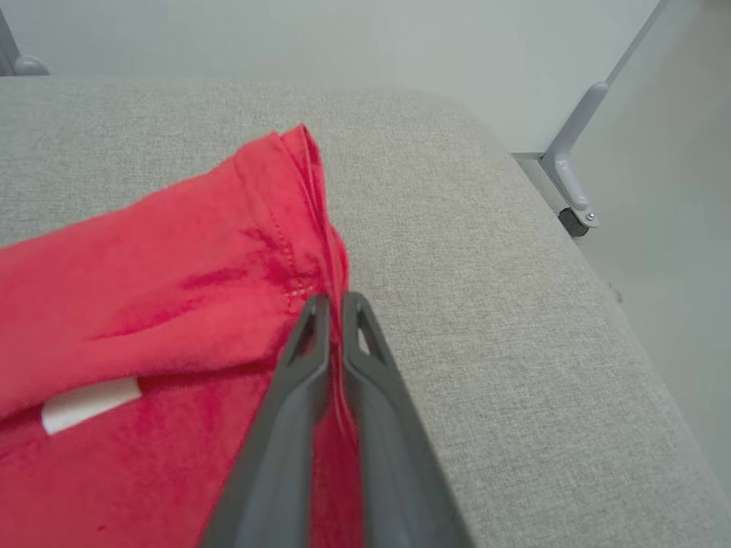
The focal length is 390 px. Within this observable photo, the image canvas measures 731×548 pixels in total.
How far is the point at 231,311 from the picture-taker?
12.5cm

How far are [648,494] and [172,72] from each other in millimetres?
669

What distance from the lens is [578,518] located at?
0.563 feet

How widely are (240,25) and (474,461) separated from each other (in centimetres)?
59.0

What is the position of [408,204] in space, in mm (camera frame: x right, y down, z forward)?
(27, -45, 260)

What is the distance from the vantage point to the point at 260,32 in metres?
0.536

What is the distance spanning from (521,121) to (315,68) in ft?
1.414

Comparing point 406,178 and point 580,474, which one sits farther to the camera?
point 406,178

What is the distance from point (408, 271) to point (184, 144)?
163mm

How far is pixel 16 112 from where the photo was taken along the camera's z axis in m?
0.229

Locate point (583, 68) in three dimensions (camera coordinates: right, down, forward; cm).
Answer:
(38.7, -36.7, 73.5)

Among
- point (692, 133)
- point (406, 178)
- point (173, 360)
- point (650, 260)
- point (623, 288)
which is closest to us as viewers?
point (173, 360)

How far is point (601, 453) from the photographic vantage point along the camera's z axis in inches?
7.60

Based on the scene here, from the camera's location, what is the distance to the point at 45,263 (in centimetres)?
13.1

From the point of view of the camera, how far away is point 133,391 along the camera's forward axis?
117 mm

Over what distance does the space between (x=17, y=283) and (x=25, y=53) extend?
56.5 centimetres

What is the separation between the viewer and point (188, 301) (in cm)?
12.6

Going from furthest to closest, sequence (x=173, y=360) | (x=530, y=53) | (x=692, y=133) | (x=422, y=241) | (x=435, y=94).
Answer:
(x=692, y=133), (x=530, y=53), (x=435, y=94), (x=422, y=241), (x=173, y=360)

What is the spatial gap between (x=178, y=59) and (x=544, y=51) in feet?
1.939

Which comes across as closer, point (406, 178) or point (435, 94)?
point (406, 178)

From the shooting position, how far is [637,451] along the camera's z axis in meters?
0.199

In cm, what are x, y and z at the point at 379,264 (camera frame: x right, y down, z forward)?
(0.8, -0.5, 22.2)
